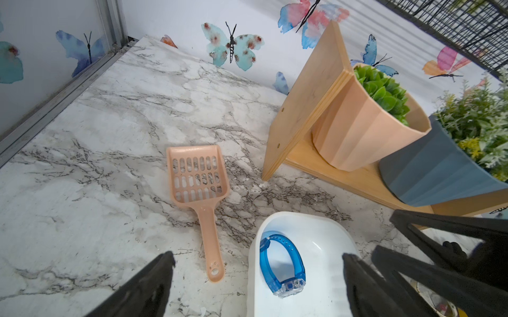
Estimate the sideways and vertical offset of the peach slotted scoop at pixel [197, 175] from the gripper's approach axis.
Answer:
left 10.0 centimetres, then down 6.9 centimetres
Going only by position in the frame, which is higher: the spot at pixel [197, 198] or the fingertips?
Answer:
the spot at pixel [197, 198]
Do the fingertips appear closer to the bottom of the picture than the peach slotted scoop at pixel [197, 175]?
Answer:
yes
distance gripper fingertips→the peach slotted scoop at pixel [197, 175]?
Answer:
23.3 centimetres
